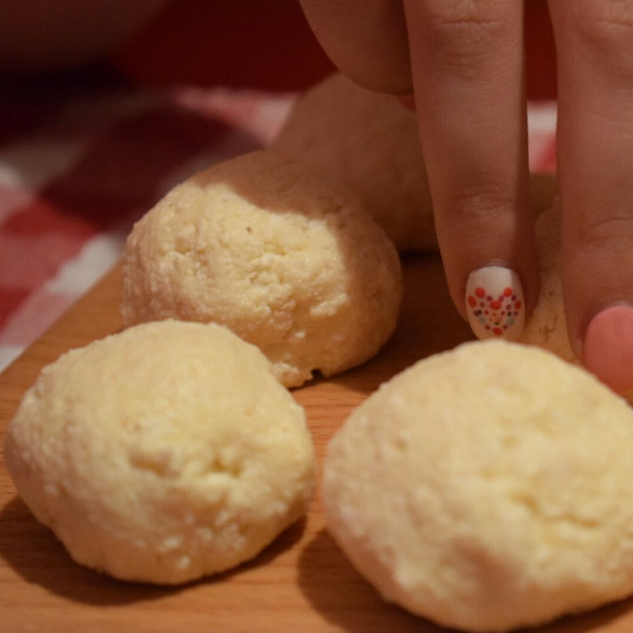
the dough ball @ [161, 452] aperture needed	4.5 centimetres
the round cheese dumpling @ [267, 266] depth value	26.8 centimetres
the round cheese dumpling @ [267, 266] long side	4.8 centimetres
